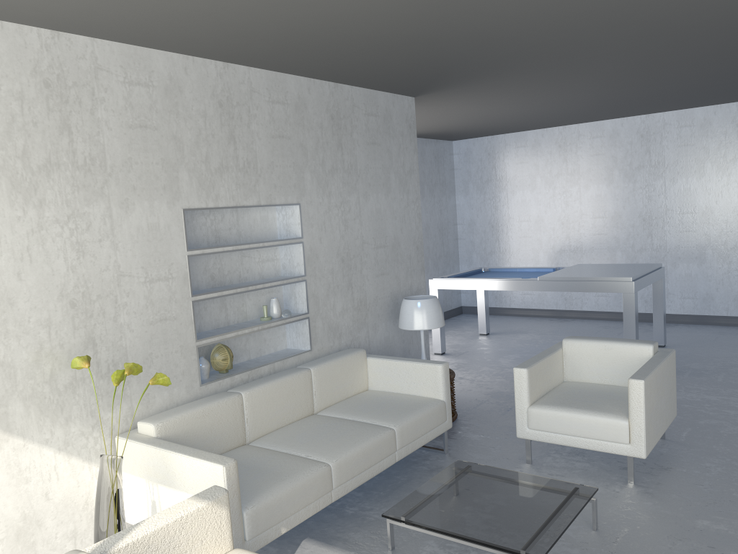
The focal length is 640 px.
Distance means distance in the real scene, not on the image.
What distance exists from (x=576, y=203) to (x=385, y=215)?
13.5 feet

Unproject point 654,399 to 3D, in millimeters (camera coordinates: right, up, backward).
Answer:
(1600, -686, -3588)

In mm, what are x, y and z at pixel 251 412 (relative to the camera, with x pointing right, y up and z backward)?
(-651, -755, -3551)

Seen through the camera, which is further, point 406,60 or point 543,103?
point 543,103

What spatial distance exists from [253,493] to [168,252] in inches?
52.7

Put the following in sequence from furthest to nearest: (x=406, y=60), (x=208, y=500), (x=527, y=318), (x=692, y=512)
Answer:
(x=527, y=318) > (x=406, y=60) > (x=692, y=512) > (x=208, y=500)

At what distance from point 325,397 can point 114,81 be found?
217 cm

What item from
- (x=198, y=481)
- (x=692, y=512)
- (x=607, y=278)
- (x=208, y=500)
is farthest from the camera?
(x=607, y=278)

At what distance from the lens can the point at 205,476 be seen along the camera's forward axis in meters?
2.71

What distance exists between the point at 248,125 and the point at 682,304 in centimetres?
596

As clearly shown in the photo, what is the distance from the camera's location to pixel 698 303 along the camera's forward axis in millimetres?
7497

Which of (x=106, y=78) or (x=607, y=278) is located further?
(x=607, y=278)

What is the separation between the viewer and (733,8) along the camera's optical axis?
3.30 meters

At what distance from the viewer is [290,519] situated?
2.95 m

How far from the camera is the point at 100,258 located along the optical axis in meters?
3.08

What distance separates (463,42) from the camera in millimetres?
3605

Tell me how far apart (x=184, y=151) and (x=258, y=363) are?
1379 millimetres

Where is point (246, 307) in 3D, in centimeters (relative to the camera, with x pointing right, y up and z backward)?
(-79, -20, -411)

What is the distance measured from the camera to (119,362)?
316 centimetres

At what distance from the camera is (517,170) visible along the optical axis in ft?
28.2

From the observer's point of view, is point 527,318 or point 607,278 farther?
point 527,318

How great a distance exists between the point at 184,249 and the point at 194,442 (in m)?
1.02

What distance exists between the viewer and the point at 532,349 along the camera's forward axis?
6.85 meters
